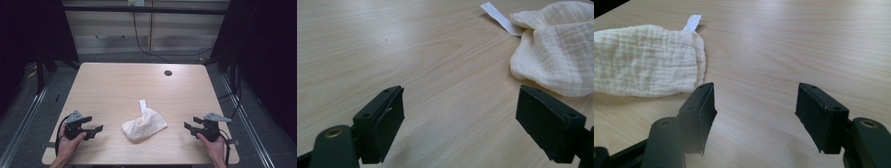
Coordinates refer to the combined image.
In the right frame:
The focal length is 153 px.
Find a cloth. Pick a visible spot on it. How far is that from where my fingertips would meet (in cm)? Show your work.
Where the fingertips would meet: at (754, 92), depth ≈ 11.2 cm
Cloth: at (646, 64), depth ≈ 19.3 cm
Forward = object depth - fingertip depth = 19.3 - 11.2 = 8.1 cm
Right of the fingertips ≈ -13.0 cm
Down from the fingertips ≈ -3.1 cm
Distance = √(forward² + right² + down²) = √(8.1² + (-13.0)² + (-3.1)²) = 15.6 cm
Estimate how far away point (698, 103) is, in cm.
7.5
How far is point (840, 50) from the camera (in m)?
0.186
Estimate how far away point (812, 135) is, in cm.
8.3
